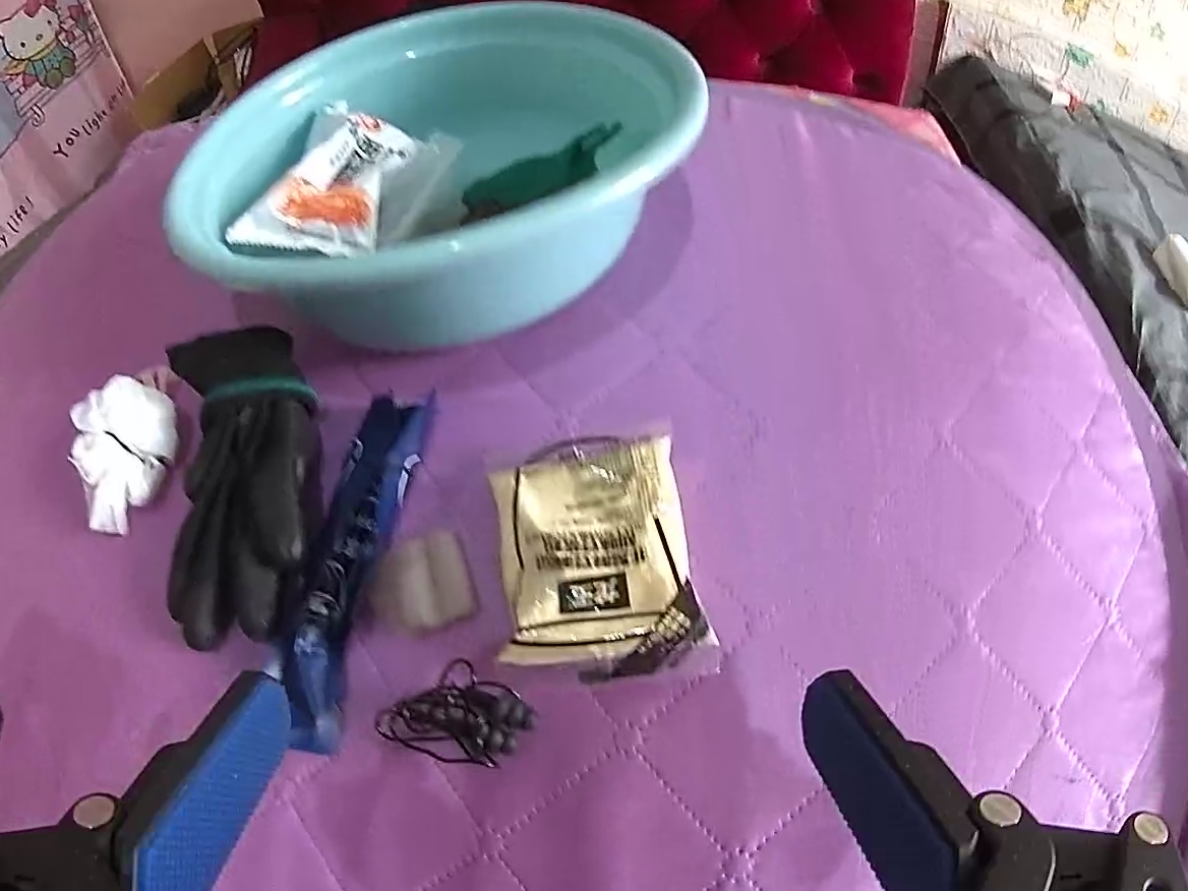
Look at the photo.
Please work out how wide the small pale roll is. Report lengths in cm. To fit around the small pale roll, the fingers should spread 3.8 cm.
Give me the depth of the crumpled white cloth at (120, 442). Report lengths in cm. The crumpled white cloth at (120, 442) is at a depth of 25.1 cm.
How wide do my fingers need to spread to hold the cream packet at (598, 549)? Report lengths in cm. The width of the cream packet at (598, 549) is 6.9 cm.
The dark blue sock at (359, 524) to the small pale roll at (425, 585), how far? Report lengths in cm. In the real scene, the dark blue sock and the small pale roll are separated by 3.6 cm, point to point.
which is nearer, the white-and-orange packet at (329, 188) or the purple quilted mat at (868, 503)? Of the purple quilted mat and the white-and-orange packet at (329, 188), the one nearer the lens is the purple quilted mat.
